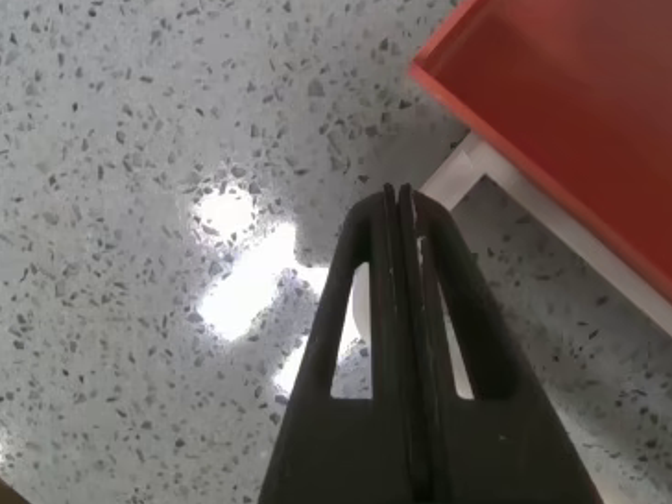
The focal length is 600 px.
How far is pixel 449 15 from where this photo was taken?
5.83 inches

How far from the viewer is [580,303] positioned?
0.568ft

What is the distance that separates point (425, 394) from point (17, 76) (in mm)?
157

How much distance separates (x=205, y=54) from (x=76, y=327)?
0.10 m

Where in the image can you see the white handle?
(604, 253)

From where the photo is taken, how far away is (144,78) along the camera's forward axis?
16.9cm

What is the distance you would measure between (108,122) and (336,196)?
0.07 m

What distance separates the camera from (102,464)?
204mm

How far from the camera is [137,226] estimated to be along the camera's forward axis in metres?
0.18

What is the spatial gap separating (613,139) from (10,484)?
0.22m

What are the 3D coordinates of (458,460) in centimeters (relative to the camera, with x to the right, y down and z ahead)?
(1.4, 2.4, 6.8)

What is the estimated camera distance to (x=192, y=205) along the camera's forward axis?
0.18 meters

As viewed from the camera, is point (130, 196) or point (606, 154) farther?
point (130, 196)

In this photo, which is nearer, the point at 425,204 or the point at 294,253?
the point at 425,204

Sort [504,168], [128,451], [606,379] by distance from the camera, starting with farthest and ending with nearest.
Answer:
[128,451], [606,379], [504,168]

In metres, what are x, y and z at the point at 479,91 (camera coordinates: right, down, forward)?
(0.038, -0.043, 0.159)

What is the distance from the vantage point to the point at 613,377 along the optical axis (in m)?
0.18

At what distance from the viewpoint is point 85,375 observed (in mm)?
196
